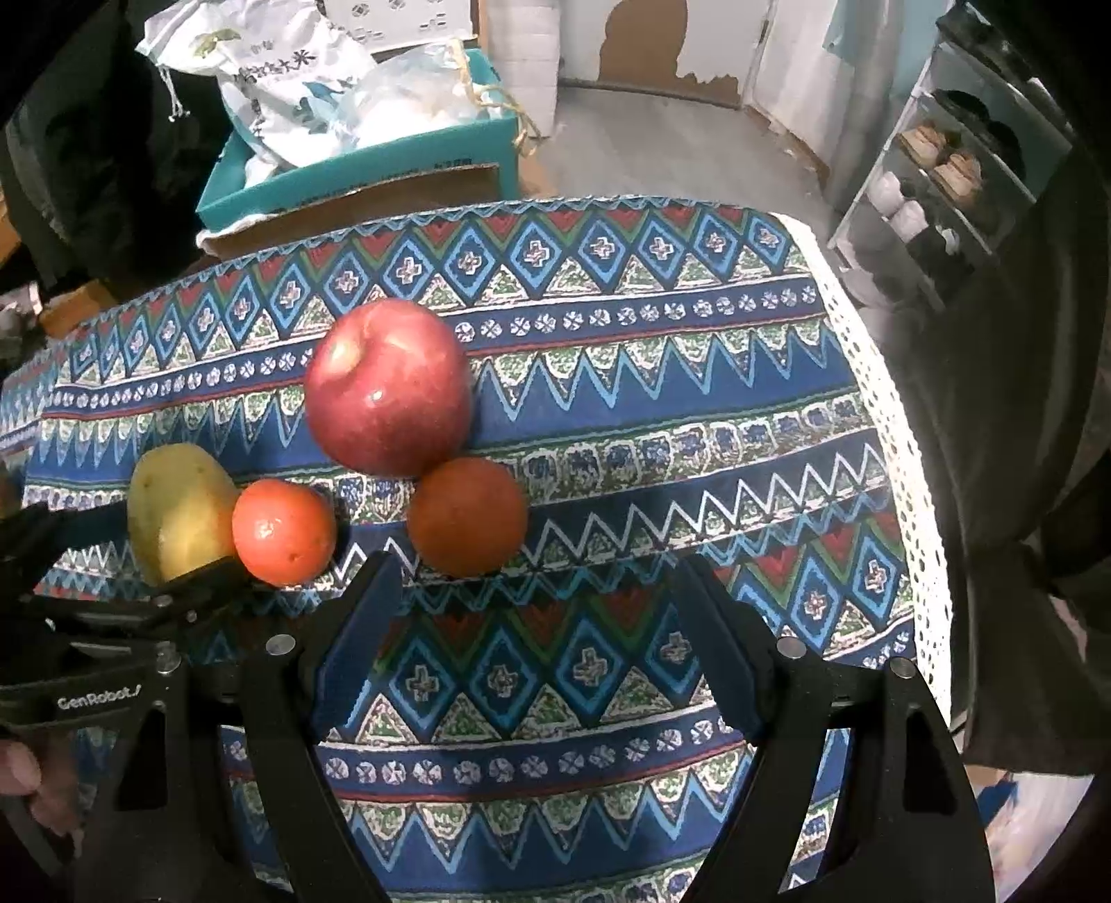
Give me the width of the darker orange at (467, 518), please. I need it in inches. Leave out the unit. 1.8
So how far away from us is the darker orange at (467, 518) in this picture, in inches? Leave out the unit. 5.8
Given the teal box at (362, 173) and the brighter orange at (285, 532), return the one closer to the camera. brighter orange
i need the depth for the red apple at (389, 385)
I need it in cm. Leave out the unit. 13.9
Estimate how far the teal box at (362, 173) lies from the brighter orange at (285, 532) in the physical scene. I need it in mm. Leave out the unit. 360
